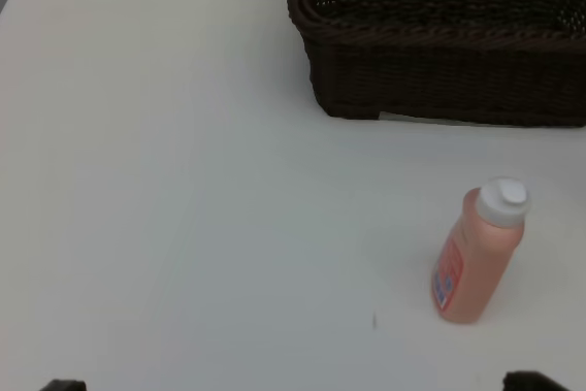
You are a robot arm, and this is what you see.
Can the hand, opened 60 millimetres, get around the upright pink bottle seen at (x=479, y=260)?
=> Yes.
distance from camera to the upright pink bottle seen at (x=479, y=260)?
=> About 35.3 centimetres.
